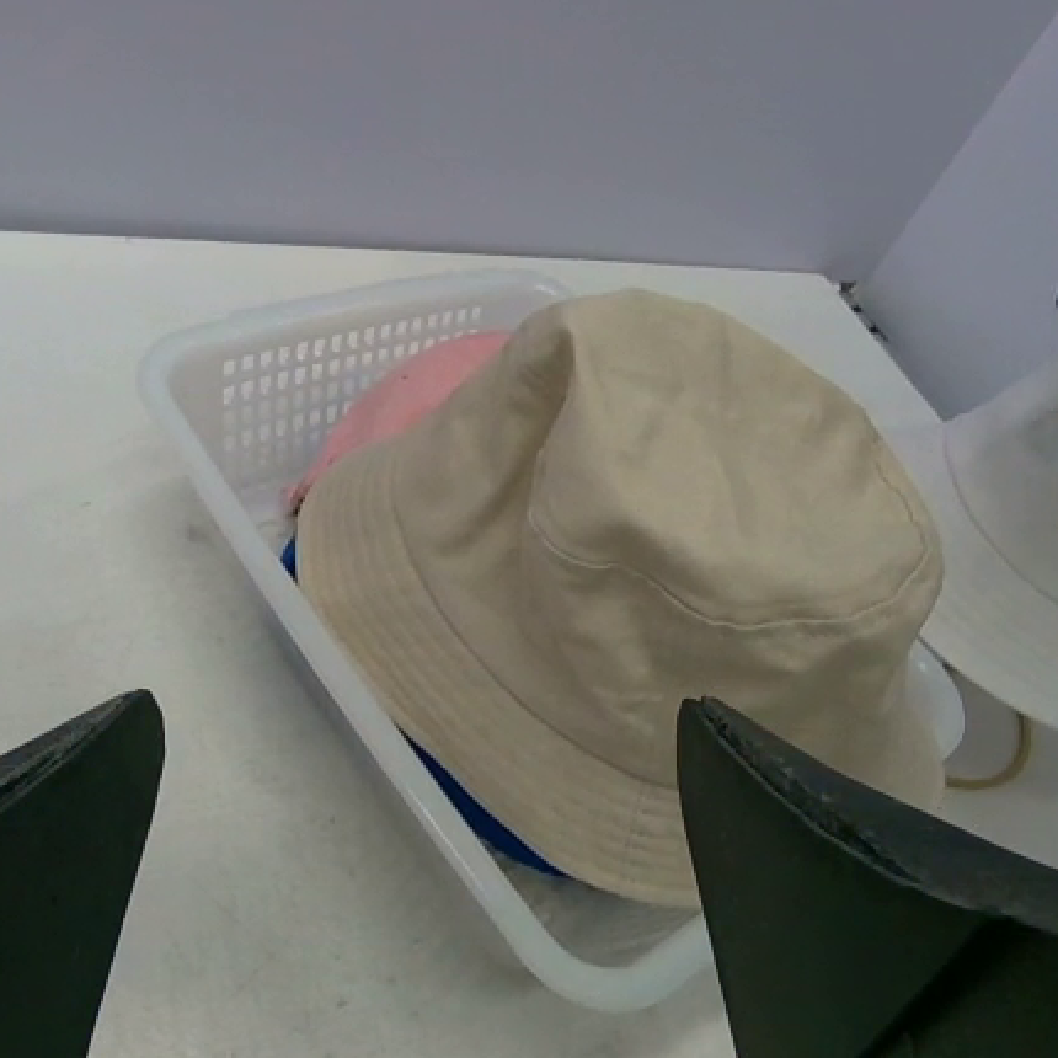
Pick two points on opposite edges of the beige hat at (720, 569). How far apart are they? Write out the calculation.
True size ~ 19.5 cm
Edge pixels: (452, 772), (884, 446)
Size in pixels = sqrt((884 - 452)**2 + (772 - 446)**2) = 541 px
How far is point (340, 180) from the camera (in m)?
0.661
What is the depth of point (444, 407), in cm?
35.9
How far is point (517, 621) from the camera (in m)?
0.338
